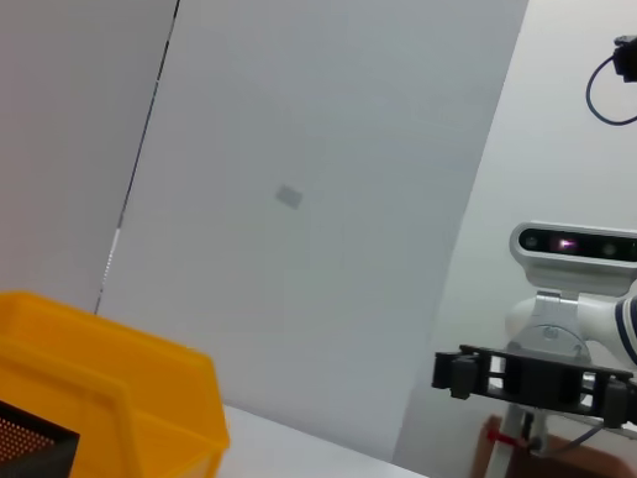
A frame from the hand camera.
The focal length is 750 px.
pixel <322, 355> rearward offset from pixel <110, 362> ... 272 mm
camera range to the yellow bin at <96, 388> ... 455 mm
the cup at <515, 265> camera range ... no cup in this image
